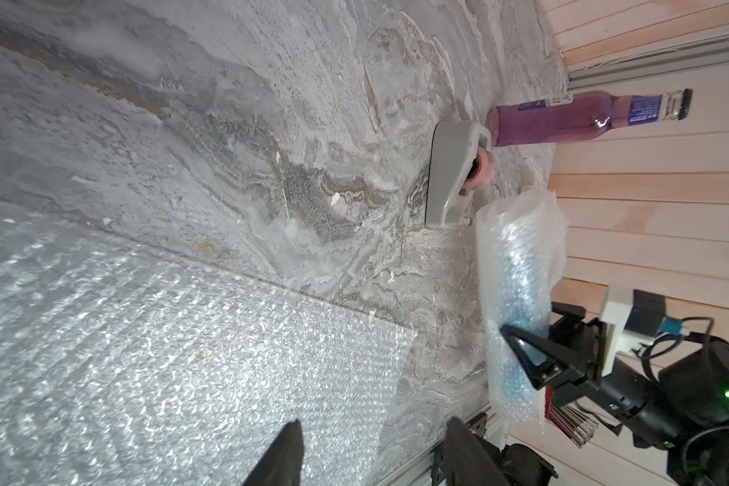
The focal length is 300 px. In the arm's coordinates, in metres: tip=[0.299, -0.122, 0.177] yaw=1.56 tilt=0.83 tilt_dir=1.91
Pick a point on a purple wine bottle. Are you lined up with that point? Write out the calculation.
Purple wine bottle: pixel (575, 116)
Going straight down, the gripper lands at: (202, 303)
Error right in the image ~ 0.400 m
Error up in the image ~ 0.155 m
Image right, in the arm's axes = (cos(yaw), sin(yaw)) = (cos(1.56), sin(1.56)) = (0.011, 1.000)
Image up, in the arm's axes = (-sin(yaw), cos(yaw)) = (-1.000, 0.011)
Move = error right * image right + error up * image up = 0.400 * (0.011, 1.000) + 0.155 * (-1.000, 0.011) = (-0.151, 0.402) m
Target = tip + move = (0.299, -0.122) + (-0.151, 0.402) = (0.148, 0.280) m
Distance to move = sqrt((-0.151)**2 + 0.402**2) = 0.429 m
Lined up (within 0.02 m)? 0.429 >= 0.02, so no
